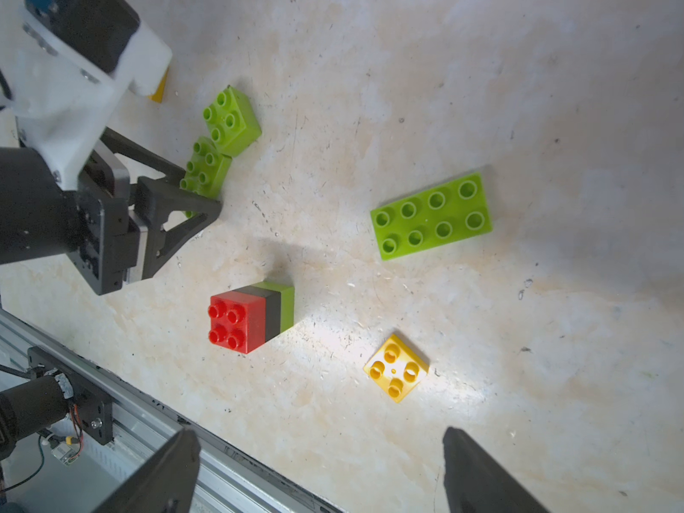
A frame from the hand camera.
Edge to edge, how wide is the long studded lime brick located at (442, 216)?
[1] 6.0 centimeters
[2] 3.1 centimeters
[2] 3.1 centimeters
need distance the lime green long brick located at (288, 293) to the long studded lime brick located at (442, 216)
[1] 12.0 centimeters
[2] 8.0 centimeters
[1] 12.0 centimeters
